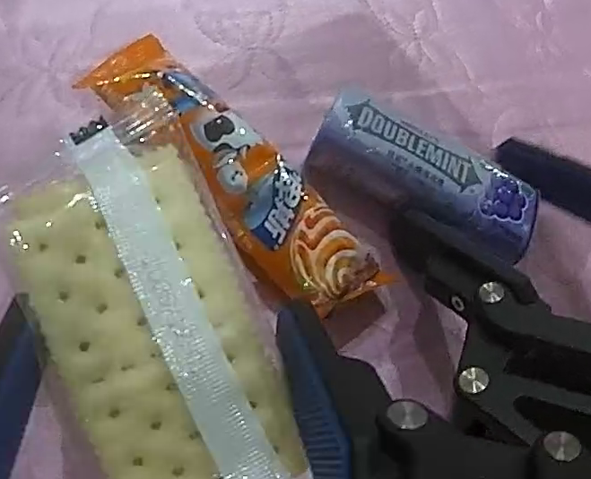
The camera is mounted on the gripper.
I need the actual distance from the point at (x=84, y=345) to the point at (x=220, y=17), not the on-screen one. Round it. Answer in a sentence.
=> The point at (x=84, y=345) and the point at (x=220, y=17) sit about 6in from each other.
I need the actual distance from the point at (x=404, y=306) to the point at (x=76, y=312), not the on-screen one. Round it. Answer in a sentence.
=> The point at (x=404, y=306) and the point at (x=76, y=312) sit about 4in from each other.
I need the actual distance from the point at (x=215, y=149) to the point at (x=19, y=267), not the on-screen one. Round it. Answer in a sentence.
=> The point at (x=215, y=149) and the point at (x=19, y=267) sit about 3in from each other.
